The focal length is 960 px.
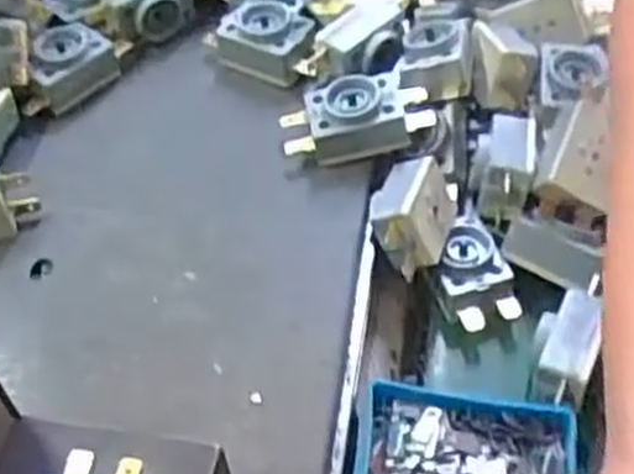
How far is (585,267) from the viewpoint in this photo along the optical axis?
1.180 ft

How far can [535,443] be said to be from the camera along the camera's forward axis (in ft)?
1.064

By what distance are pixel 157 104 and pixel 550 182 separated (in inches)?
6.55

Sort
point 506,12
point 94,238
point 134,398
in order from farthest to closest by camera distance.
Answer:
point 506,12 > point 94,238 > point 134,398

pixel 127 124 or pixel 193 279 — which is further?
pixel 127 124

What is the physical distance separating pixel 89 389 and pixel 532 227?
0.568 feet

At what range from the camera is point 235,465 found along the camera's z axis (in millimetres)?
305

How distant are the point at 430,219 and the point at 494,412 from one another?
0.258ft

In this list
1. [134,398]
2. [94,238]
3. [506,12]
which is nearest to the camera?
[134,398]

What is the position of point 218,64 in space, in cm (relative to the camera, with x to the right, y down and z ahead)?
(-4.4, -7.6, 42.3)

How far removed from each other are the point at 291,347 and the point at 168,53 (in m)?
0.167

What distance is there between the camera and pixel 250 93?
41.4 centimetres

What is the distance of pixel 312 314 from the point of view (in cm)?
34.2

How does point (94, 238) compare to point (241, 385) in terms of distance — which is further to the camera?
point (94, 238)

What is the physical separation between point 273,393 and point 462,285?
8.9 centimetres

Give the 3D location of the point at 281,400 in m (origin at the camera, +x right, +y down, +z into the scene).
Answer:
(-0.012, 0.055, 0.321)

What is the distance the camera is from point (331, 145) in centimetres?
37.8

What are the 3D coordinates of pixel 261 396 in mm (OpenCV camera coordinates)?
(-19, 54, 322)

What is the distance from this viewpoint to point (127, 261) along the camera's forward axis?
0.362m

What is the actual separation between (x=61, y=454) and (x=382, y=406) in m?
0.108

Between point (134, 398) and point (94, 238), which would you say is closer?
point (134, 398)

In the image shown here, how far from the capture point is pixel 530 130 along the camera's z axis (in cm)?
39.2

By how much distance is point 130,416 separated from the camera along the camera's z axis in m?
0.319
